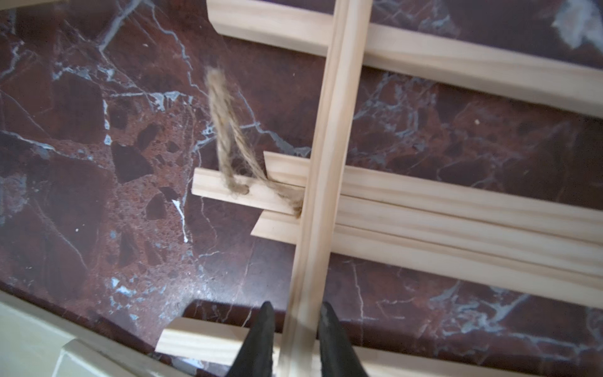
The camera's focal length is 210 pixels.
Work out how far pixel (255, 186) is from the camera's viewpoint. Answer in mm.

122 mm

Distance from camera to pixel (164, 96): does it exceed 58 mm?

yes

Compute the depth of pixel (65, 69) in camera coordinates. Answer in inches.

6 in

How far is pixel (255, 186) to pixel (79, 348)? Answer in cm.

15 cm

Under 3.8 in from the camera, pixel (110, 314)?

no

